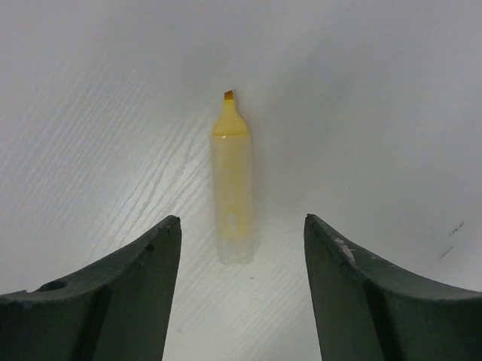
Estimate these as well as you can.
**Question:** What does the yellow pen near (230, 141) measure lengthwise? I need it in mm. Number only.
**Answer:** 105

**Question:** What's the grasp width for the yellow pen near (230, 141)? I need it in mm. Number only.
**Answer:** 24

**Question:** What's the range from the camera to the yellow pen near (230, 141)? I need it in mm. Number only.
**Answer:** 187

